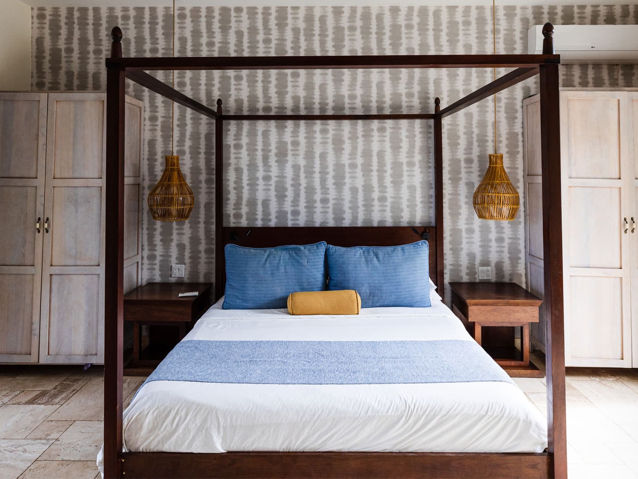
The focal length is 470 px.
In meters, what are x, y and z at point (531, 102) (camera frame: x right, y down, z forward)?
(1.54, -0.99, 3.34)

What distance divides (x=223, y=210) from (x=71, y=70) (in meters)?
1.59

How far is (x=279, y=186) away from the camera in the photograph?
358 centimetres

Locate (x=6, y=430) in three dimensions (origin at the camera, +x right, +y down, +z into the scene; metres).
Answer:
(-1.61, 0.98, 2.46)

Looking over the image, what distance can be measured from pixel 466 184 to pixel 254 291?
1803mm

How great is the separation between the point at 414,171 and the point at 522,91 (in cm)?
101

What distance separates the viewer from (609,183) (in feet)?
9.87

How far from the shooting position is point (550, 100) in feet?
5.27

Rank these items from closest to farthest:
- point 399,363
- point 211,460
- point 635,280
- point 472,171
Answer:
point 211,460 → point 399,363 → point 635,280 → point 472,171

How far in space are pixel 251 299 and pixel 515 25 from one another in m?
2.81

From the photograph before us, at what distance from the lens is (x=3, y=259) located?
10.4ft

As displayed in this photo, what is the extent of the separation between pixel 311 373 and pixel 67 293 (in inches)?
82.6

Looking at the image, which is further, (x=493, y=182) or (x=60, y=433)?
(x=493, y=182)

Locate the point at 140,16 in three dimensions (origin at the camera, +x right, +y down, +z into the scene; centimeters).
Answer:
(-134, -168, 358)

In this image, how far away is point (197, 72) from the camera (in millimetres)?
3582

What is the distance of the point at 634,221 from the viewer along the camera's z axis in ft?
9.83

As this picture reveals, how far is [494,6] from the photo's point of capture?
3462 mm

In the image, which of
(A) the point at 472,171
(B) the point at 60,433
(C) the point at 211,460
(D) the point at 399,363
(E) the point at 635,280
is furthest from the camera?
(A) the point at 472,171

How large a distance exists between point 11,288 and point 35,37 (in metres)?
1.93

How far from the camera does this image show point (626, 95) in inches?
118

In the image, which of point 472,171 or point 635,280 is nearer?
point 635,280

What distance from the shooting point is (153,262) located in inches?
144

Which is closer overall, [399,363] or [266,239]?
[399,363]
